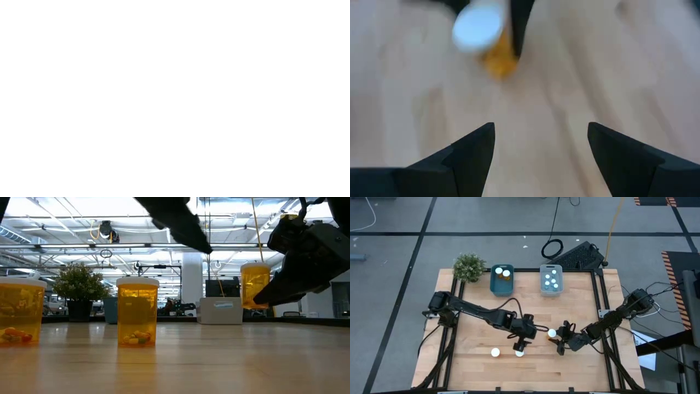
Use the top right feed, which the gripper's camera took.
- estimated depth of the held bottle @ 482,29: 14 cm
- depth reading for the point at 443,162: 6 cm
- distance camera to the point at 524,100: 24 cm
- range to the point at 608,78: 23 cm
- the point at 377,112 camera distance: 26 cm
